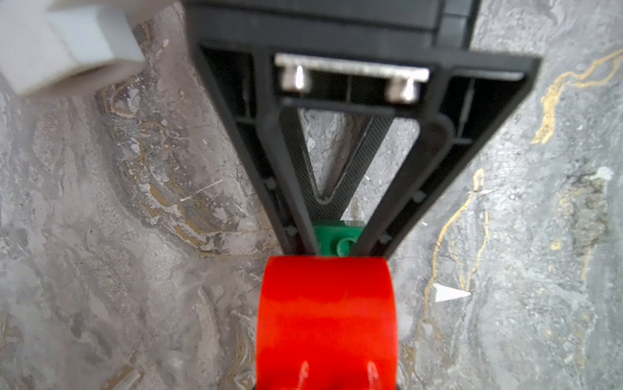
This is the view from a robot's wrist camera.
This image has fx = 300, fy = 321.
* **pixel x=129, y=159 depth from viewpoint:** 17cm
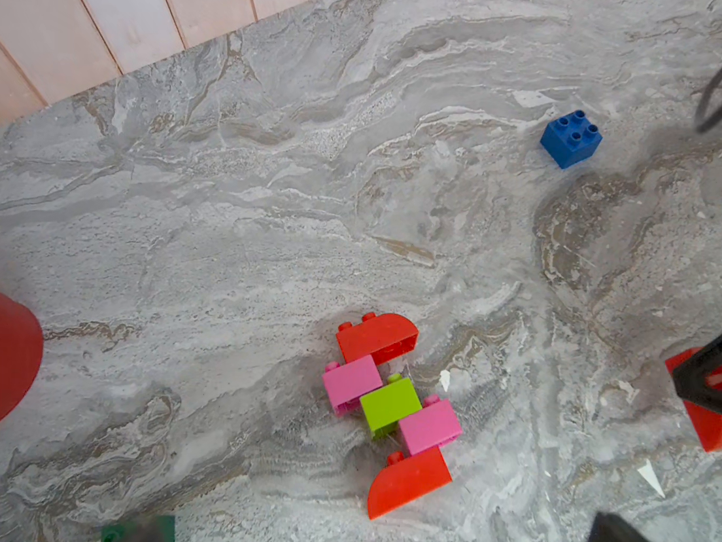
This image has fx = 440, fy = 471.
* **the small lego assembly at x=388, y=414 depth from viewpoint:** 25cm
